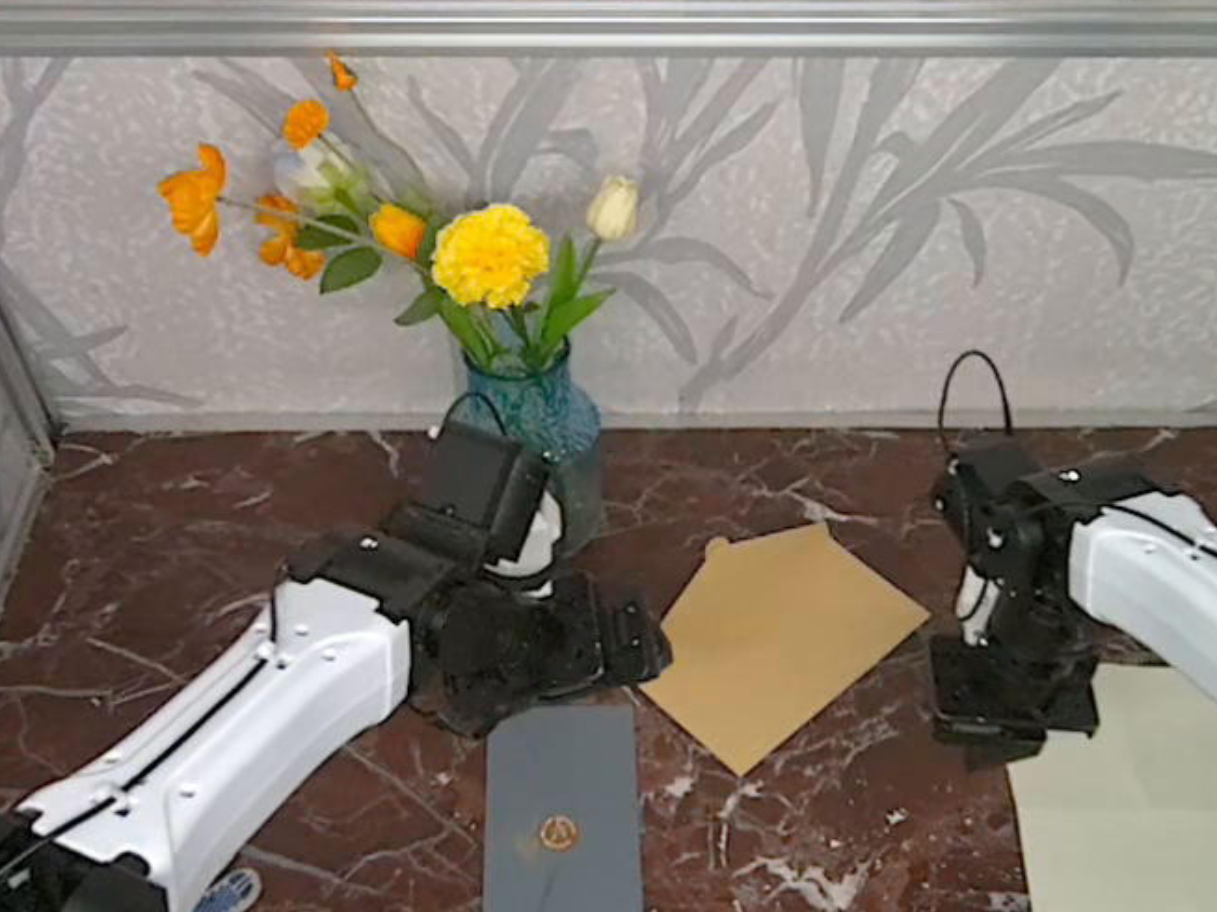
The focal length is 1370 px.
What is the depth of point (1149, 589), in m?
0.66
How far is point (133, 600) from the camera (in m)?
1.12
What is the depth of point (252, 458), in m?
1.22
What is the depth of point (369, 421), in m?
1.25
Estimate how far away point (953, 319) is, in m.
1.19
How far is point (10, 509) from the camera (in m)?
1.24
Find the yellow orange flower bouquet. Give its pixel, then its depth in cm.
(326, 203), 102.9 cm
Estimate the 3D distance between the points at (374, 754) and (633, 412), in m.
0.42
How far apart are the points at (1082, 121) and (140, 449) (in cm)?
84.2
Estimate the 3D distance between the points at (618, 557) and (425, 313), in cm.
27.6
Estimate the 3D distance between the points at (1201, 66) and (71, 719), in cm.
98.2
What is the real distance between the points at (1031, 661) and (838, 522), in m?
0.38
